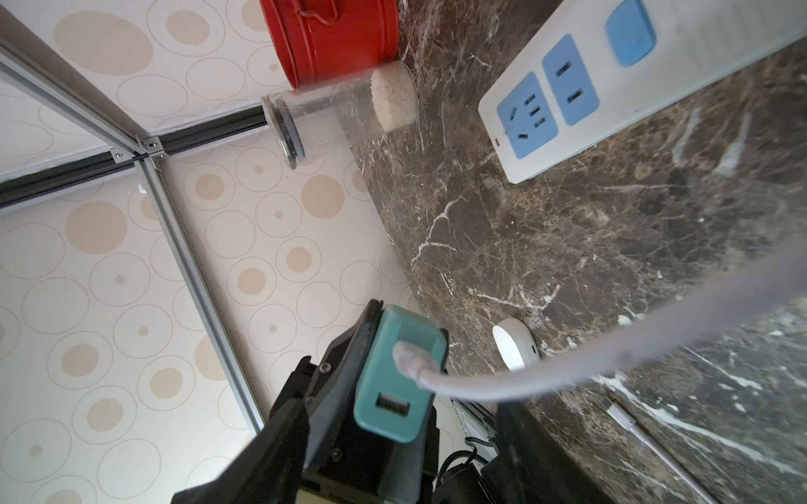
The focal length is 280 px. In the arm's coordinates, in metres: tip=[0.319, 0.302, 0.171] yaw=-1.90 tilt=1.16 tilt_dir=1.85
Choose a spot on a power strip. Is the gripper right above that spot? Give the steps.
Power strip: at (621, 95)
Spot straight below the gripper: (699, 223)
Offset right in the picture ~ -0.051 m
Offset up in the picture ~ 0.041 m
Picture right, in the arm's axes = (cos(yaw), sin(yaw)) = (cos(-1.90), sin(-1.90)) = (-0.323, -0.946)
Picture up, in the arm's axes = (-sin(yaw), cos(yaw)) = (0.946, -0.323)
Move = offset right * picture right + offset up * picture up = -0.051 * (-0.323, -0.946) + 0.041 * (0.946, -0.323) = (0.055, 0.035) m
Target = tip + move = (0.319, 0.302) + (0.055, 0.035) = (0.374, 0.337) m
Distance to move = sqrt(0.055**2 + 0.035**2) = 0.065 m
Lined up (within 0.02 m)? 0.065 >= 0.02, so no
